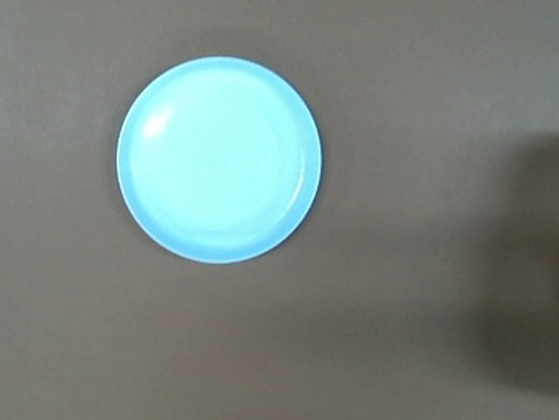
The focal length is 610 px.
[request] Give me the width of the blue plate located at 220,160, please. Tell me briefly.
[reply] The physical width of the blue plate located at 220,160 comes out to 18.7 cm.
